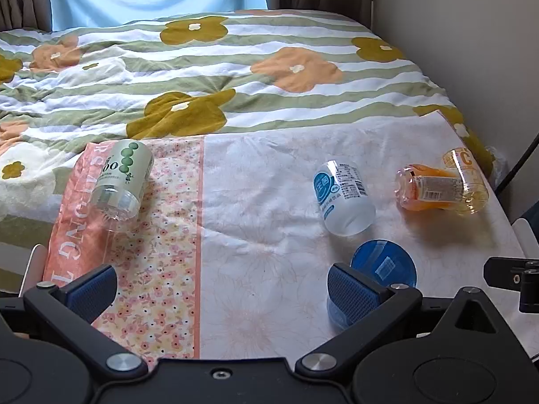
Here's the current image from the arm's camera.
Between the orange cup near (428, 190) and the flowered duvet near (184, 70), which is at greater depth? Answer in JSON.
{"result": "flowered duvet"}
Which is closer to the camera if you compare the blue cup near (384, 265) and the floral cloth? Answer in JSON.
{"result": "blue cup"}
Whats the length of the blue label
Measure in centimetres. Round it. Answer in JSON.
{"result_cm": 9}
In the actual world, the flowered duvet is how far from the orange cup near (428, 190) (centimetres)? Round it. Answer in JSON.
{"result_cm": 84}
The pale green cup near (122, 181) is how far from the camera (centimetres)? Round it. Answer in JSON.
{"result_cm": 37}
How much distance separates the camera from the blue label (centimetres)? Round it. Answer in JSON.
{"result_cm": 34}
